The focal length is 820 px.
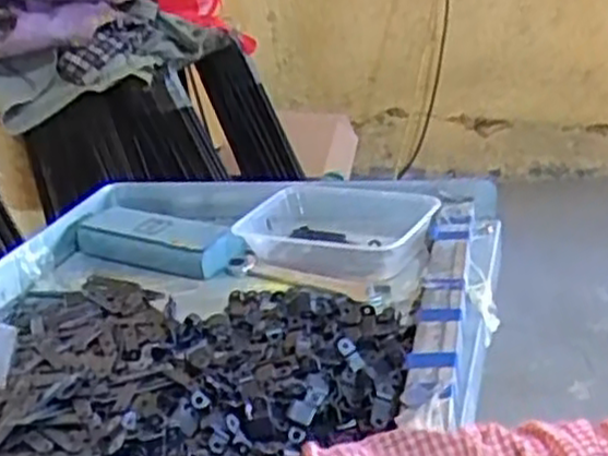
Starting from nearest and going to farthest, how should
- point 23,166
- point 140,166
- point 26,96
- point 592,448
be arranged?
1. point 592,448
2. point 26,96
3. point 23,166
4. point 140,166

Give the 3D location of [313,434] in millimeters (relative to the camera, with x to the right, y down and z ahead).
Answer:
(6, 123, 484)

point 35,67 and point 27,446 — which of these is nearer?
point 27,446

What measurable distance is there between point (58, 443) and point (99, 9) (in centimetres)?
115.1

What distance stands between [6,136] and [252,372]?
1.220 m

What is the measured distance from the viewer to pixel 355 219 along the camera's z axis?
767mm

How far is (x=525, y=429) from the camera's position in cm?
37.1

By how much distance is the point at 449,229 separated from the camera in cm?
69.1

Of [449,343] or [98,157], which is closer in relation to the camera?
[449,343]

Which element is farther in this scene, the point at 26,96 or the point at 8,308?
the point at 26,96

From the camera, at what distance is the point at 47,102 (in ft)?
5.075

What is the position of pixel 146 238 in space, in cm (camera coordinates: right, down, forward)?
(-14.1, 0.9, 74.3)

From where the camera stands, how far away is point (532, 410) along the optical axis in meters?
2.076

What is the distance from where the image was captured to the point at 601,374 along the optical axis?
1881 mm

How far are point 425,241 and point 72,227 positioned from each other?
0.334 metres

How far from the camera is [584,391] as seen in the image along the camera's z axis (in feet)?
6.033

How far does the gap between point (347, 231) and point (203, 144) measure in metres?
1.248

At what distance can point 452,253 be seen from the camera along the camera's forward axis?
647 millimetres

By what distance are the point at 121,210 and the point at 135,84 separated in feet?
2.776

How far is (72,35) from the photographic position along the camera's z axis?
59.39 inches

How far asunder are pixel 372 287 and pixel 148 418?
22.9cm

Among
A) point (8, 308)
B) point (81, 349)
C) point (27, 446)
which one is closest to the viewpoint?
point (27, 446)

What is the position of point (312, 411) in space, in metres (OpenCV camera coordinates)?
(0.005, 0.110, 0.489)
